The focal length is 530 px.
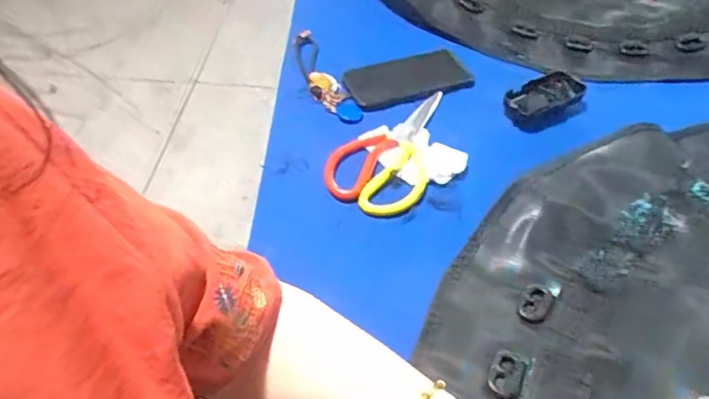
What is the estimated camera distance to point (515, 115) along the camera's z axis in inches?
26.19

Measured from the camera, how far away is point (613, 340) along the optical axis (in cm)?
46.0

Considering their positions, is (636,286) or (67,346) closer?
(67,346)

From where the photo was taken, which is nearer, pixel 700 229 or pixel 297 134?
pixel 700 229

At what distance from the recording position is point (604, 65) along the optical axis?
759mm

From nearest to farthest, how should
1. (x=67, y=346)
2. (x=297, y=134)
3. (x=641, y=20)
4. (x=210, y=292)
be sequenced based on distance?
(x=67, y=346)
(x=210, y=292)
(x=297, y=134)
(x=641, y=20)

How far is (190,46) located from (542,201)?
1853 mm

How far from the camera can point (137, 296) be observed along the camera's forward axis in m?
0.27

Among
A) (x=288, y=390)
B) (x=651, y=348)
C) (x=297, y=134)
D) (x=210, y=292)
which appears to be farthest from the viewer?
(x=297, y=134)

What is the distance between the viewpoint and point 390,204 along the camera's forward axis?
56.0 cm

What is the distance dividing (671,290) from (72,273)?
48.0cm

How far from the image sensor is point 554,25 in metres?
0.81

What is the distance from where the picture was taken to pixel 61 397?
0.747 ft

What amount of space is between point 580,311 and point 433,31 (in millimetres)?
475

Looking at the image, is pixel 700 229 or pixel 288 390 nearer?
pixel 288 390

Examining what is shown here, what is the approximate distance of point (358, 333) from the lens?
15.59 inches

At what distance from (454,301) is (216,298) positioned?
9.68 inches

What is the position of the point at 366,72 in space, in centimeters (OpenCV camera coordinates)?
(1.6, -17.1, 71.4)

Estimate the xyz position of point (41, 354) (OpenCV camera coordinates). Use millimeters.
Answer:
(-134, 66, 228)

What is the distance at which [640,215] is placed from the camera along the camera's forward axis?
0.53 meters

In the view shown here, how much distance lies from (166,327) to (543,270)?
36.7 centimetres

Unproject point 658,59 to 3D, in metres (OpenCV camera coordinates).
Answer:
(0.439, -0.202, 0.769)

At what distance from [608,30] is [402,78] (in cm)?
34.3
